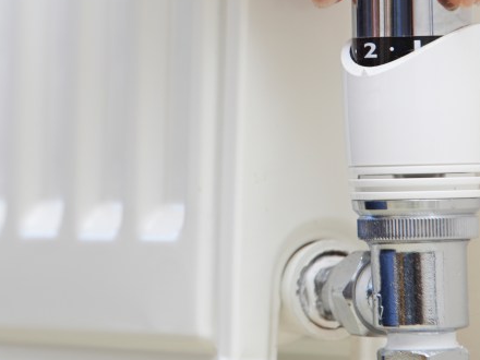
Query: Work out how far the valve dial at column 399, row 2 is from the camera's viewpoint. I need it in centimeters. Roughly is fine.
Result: 46
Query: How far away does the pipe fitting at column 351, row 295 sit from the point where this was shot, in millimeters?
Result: 479
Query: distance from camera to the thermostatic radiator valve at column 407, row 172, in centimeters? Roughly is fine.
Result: 46
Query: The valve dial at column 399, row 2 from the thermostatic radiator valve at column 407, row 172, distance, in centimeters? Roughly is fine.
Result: 5
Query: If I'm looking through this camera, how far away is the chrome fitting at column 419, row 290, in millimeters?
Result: 460
